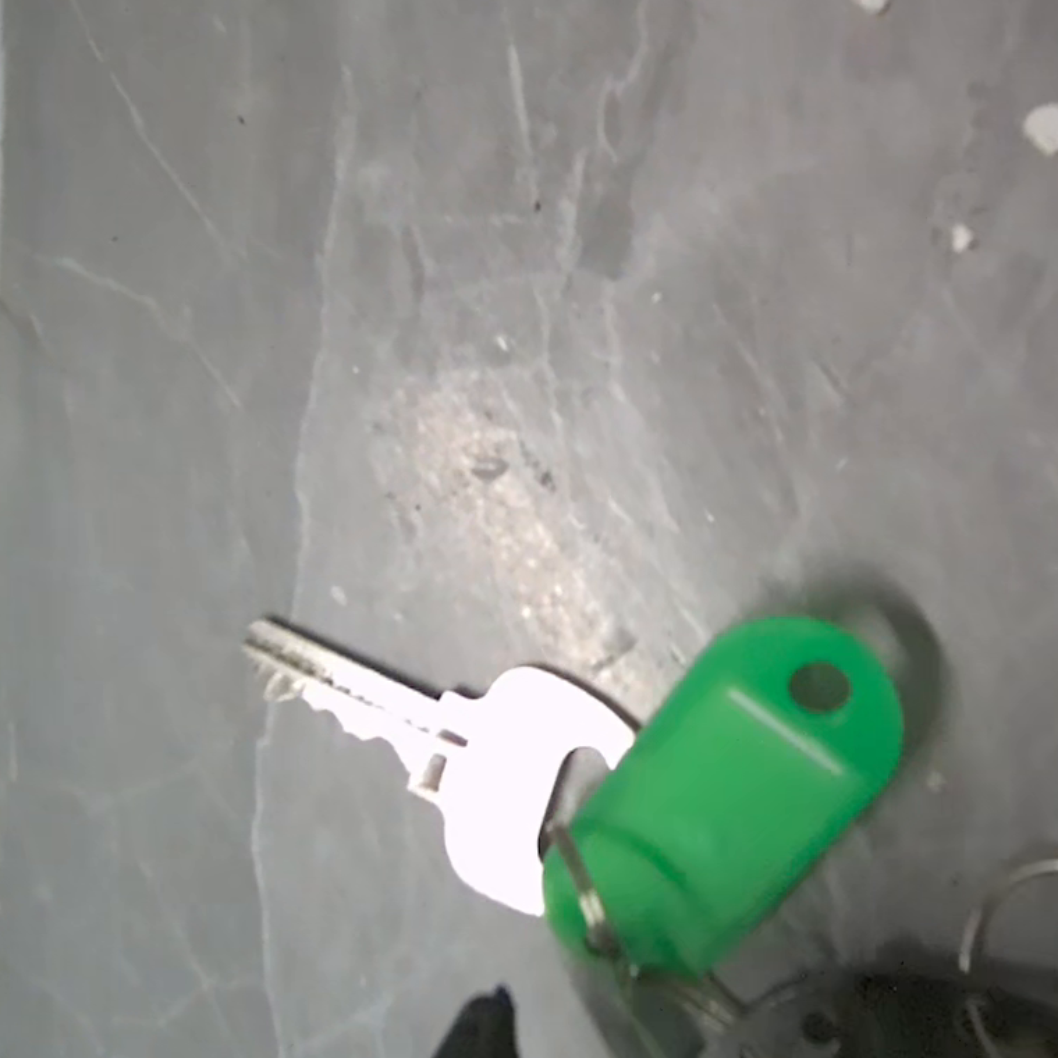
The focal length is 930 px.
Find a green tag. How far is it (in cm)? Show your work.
Position in the image: (770, 748)
Edge pixels: (610, 921), (862, 644)
Span in pixels = sqrt((862 - 610)^2 + (921 - 644)^2) = 374 px
Actual span ≈ 3.8 cm
Distance = focal length * actual span / span in pixels = 930 * 3.8 / 374 = 9.4 cm
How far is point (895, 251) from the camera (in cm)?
9.6
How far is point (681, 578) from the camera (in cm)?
10.3
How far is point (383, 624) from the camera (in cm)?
11.3
